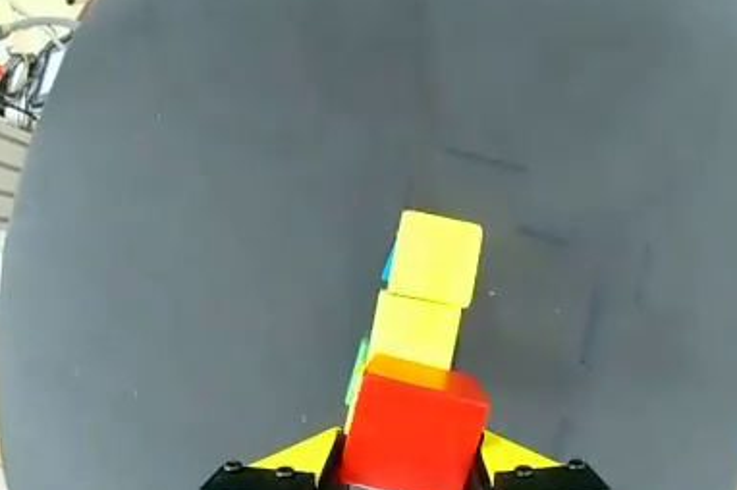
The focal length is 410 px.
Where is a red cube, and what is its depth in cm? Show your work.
Position in the image: (413, 431)
Endpoints: (351, 417), (477, 446)
Span in pixels = sqrt((477 - 351)**2 + (446 - 417)**2) = 129 px
Physical span ~ 3.0 cm
Depth = focal length * physical span / span in pixels = 410 * 3.0 / 129 = 9.5 cm
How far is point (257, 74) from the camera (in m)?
0.223
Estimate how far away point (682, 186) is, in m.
0.243
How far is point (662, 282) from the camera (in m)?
0.242
